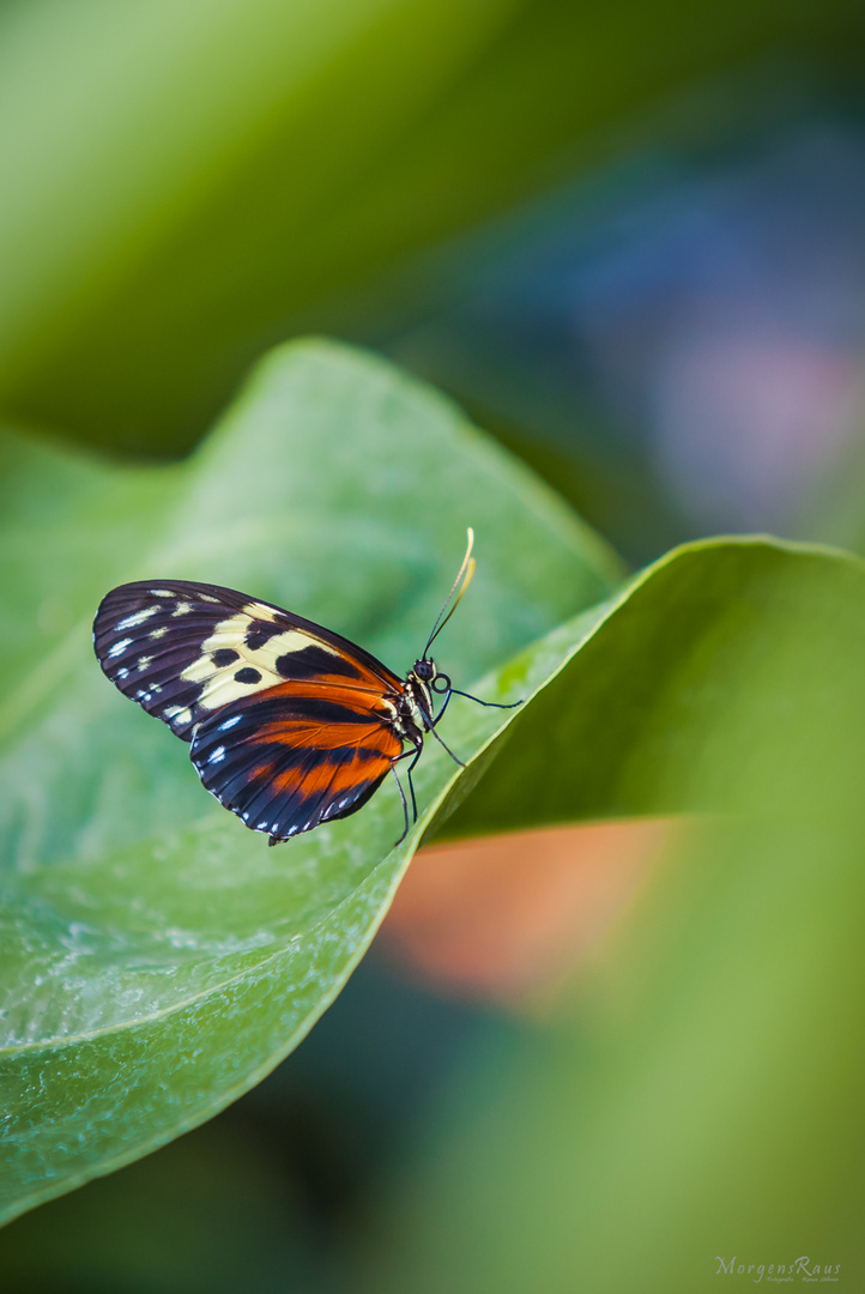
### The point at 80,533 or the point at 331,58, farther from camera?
the point at 80,533

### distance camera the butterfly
6.1 in

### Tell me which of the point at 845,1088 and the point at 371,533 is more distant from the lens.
the point at 371,533

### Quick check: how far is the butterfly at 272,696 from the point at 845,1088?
3.4 in

